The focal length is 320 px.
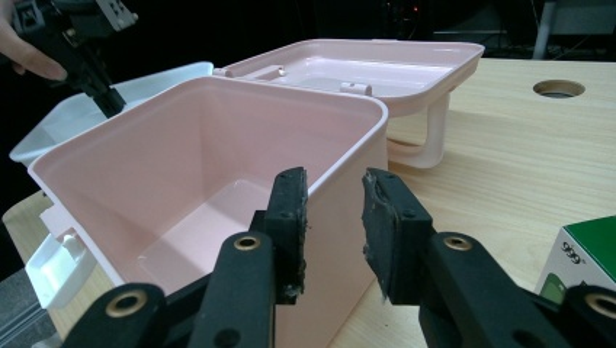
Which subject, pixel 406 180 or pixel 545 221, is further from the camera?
pixel 406 180

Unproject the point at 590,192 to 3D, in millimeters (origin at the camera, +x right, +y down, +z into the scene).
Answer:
(229, 15, 254)

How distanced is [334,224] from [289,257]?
82 millimetres

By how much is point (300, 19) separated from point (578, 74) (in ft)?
4.417

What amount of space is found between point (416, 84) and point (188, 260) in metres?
0.262

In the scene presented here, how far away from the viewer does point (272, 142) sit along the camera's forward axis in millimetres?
283

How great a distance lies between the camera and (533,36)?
165.9 cm

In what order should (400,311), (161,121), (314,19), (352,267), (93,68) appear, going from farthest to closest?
(314,19) > (93,68) > (161,121) > (400,311) > (352,267)

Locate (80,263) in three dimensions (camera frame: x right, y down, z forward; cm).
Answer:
(-11.0, 4.3, 15.1)

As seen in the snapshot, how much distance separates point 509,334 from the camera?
0.047 metres

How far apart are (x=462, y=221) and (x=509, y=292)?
22.4 cm

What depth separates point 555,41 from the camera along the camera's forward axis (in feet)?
5.124

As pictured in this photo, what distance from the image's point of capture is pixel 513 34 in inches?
69.45

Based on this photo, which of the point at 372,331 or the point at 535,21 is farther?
the point at 535,21

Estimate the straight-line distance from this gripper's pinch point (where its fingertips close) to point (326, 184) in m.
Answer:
0.016

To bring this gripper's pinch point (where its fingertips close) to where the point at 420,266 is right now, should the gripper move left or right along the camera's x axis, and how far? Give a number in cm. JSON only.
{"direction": "right", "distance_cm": 1.9}

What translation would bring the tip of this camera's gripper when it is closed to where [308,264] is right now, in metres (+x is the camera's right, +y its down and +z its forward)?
(-0.008, 0.035, 0.031)

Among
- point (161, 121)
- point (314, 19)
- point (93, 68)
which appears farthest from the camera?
point (314, 19)

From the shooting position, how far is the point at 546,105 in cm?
35.6

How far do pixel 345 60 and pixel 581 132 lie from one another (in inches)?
9.94

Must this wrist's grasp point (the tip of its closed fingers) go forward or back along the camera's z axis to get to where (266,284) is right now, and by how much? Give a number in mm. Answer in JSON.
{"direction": "back", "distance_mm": 55}

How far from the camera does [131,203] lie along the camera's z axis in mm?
287

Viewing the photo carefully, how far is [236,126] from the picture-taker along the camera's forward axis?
30.7 cm

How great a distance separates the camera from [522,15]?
1648 mm

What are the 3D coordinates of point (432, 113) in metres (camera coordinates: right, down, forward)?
(0.101, -0.049, 0.256)

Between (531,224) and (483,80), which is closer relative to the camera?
(531,224)

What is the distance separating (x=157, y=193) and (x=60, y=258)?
144mm
